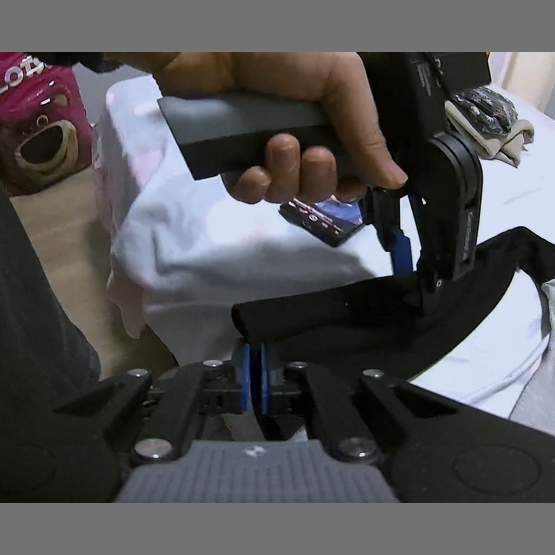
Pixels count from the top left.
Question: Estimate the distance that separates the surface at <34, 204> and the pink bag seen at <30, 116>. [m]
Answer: Looks like 0.314 meters.

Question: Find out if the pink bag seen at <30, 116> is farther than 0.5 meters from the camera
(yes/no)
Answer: Yes.

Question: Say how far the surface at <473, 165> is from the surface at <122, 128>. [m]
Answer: That's roughly 0.481 meters.

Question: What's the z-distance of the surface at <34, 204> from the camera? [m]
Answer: Estimated at 0.967 meters.

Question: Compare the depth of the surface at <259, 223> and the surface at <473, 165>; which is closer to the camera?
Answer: the surface at <473, 165>

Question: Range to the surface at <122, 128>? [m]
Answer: Somewhere near 0.452 meters.

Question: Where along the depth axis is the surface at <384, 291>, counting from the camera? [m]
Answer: Close to 0.267 meters.

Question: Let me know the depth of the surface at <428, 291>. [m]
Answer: Close to 0.239 meters.

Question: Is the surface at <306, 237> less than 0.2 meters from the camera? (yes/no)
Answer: No.

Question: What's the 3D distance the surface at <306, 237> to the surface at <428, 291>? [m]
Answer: Close to 0.126 meters.

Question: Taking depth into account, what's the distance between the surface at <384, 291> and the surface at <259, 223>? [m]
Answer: Around 0.134 meters, point to point.

